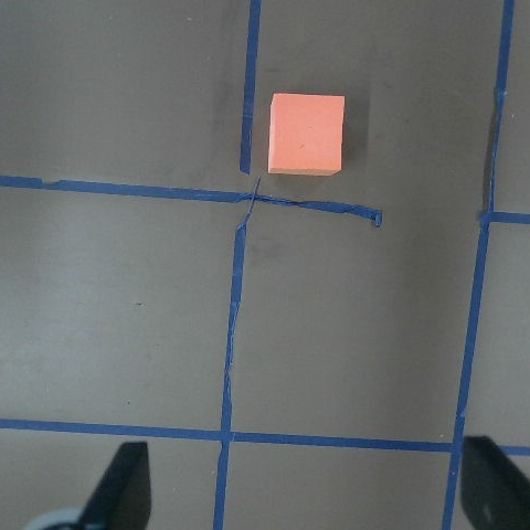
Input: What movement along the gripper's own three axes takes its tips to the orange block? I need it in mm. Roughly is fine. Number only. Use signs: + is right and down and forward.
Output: [21, -149, 280]
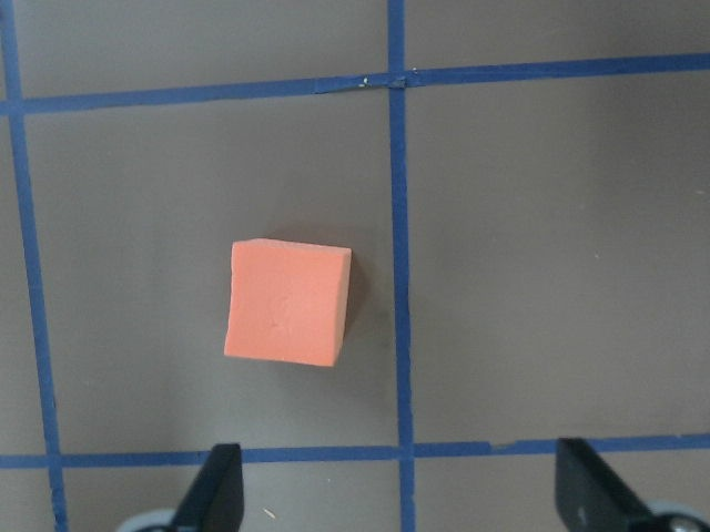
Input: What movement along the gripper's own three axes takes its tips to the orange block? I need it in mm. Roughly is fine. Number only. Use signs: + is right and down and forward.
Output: [-48, -37, 112]
